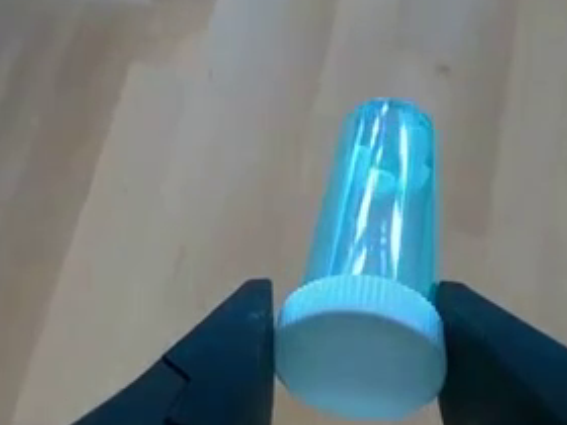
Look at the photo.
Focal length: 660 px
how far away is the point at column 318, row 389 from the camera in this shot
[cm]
10.3 centimetres
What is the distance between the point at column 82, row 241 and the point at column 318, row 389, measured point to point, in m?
0.376 metres
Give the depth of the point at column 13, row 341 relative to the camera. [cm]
42.8 centimetres
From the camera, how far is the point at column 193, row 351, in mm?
80 millimetres
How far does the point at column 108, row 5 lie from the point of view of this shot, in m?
0.506 metres
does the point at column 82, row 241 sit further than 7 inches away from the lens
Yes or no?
yes
